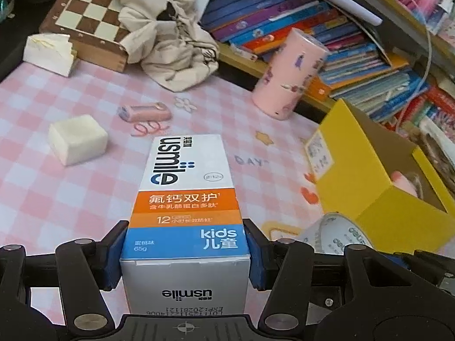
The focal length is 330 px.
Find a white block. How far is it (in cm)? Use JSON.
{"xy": [77, 139], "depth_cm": 31.2}
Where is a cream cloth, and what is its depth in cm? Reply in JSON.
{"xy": [160, 21], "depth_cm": 46.9}
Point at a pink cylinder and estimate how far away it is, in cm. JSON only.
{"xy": [289, 74], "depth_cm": 55.1}
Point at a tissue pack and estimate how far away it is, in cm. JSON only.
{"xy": [49, 54], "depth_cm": 41.2}
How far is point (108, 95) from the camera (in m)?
0.439
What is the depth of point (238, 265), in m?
0.108
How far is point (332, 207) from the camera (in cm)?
43.3
